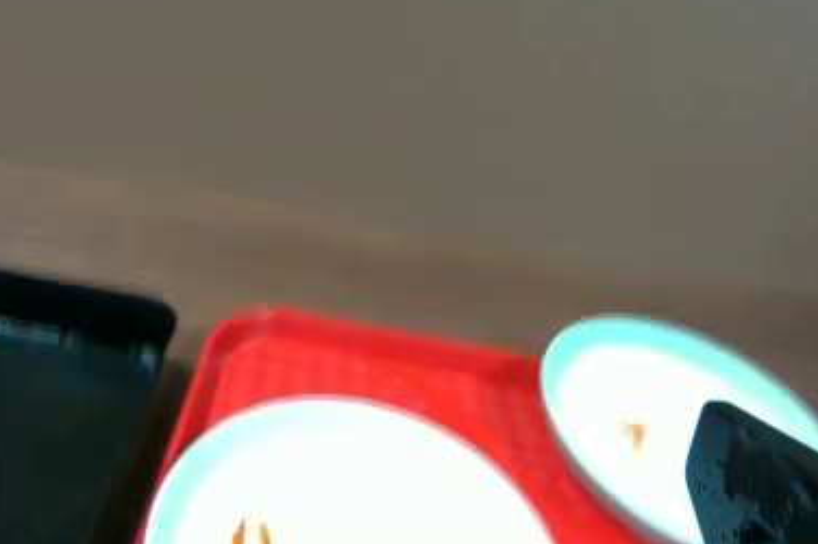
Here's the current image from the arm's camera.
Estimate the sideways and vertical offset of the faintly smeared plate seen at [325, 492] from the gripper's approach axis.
0.7 centimetres left; 22.0 centimetres down
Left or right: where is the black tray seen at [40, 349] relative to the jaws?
Left
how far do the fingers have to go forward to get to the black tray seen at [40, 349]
25.6 centimetres
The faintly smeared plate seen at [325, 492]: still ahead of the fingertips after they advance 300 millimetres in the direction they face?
No
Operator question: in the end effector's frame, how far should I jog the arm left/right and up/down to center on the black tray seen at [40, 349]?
17.4 centimetres left; 19.1 centimetres down
